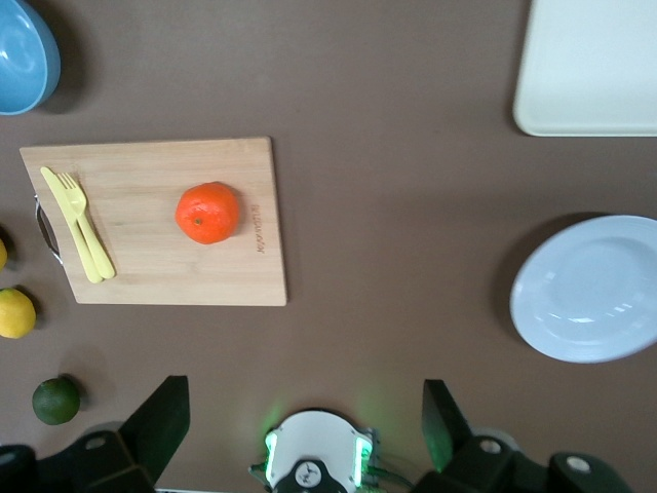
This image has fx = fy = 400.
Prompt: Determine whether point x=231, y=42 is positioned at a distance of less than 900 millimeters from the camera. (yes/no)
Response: yes

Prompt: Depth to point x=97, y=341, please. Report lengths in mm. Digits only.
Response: 654

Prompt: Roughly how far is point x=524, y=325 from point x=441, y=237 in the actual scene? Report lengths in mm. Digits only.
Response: 167

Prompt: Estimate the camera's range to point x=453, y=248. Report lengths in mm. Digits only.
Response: 536

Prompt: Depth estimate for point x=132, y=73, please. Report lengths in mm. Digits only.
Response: 472

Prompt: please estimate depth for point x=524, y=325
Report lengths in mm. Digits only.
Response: 542

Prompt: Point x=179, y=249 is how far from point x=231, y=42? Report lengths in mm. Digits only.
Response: 276

